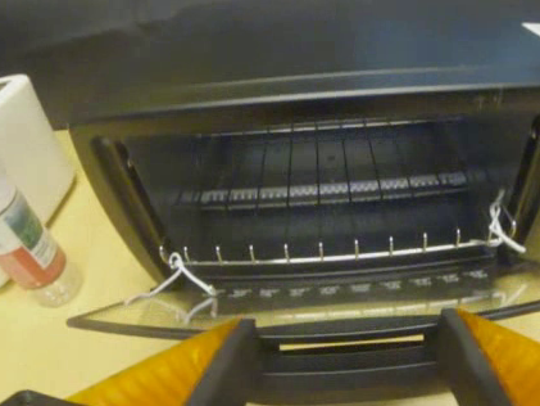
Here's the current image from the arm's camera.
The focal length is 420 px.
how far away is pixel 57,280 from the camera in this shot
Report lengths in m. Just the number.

0.333

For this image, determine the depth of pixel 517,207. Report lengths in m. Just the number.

0.227

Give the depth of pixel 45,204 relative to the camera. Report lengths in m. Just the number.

0.424

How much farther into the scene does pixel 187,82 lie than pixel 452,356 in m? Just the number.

0.092

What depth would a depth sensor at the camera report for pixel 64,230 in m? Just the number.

0.426

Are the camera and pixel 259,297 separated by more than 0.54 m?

No

